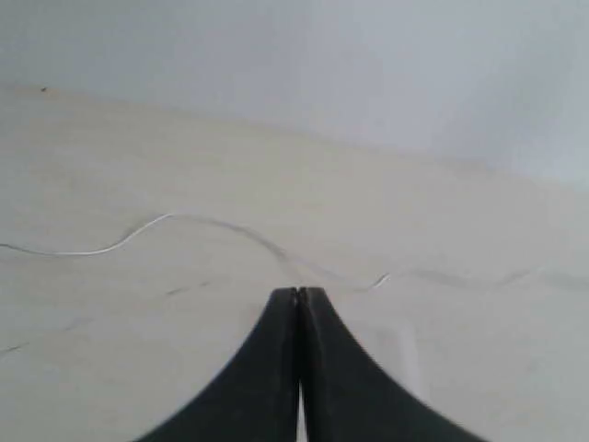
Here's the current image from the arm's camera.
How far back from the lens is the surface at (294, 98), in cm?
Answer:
Approximately 64.7 centimeters.
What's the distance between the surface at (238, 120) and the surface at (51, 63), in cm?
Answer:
Estimated: 25.6 centimeters.
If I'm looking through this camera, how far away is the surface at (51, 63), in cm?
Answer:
I'd say 60.7 centimeters.
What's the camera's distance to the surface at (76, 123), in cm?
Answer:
57.0 centimeters from the camera.
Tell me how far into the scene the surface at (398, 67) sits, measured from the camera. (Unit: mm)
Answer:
Somewhere near 630 millimeters.
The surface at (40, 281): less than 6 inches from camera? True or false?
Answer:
False
